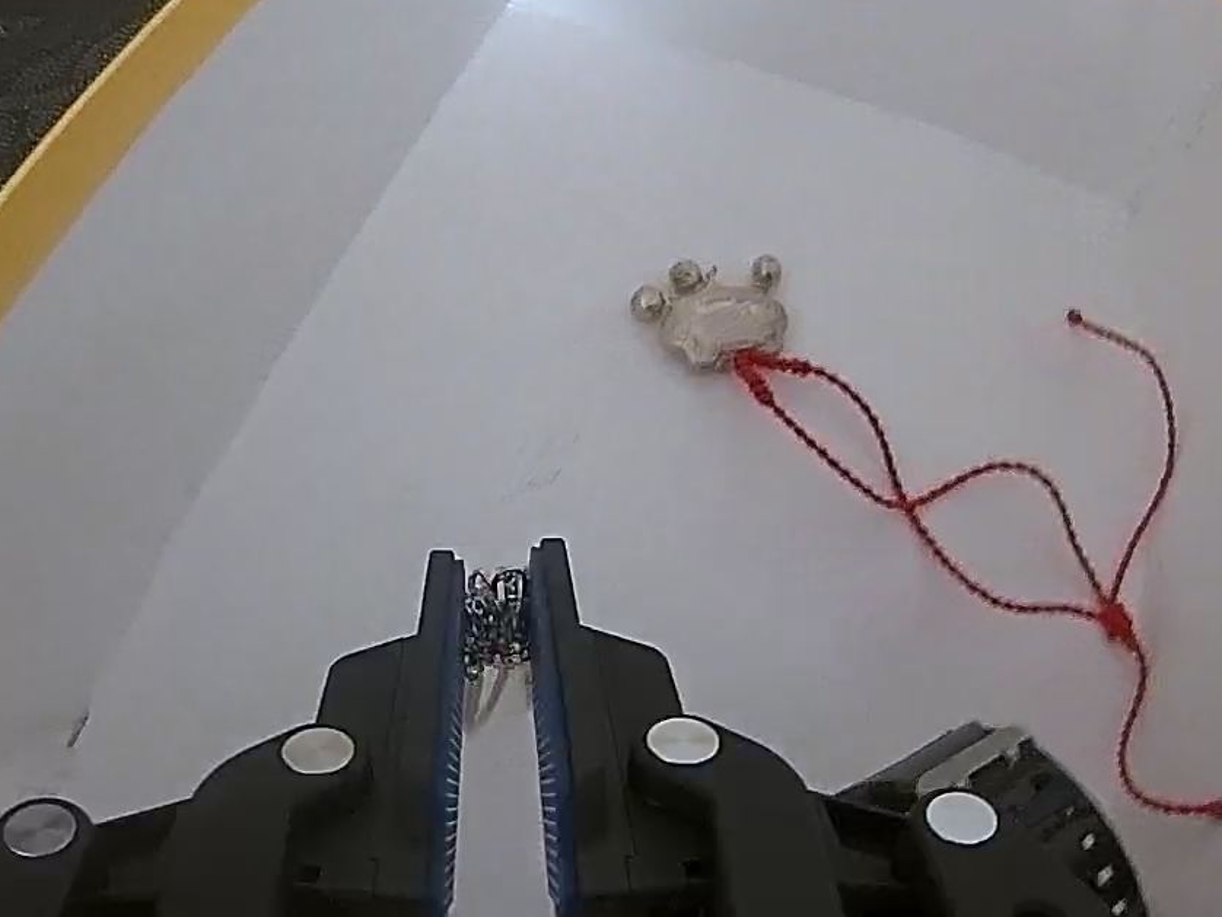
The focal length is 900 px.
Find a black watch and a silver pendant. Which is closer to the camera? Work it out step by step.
Black watch: pixel (992, 770), depth ≈ 12.2 cm
Silver pendant: pixel (710, 318), depth ≈ 22.6 cm
Depths: 12.2 < 22.6
Answer: black watch
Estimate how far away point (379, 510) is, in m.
0.20
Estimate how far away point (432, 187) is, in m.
0.25
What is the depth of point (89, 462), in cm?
15.4
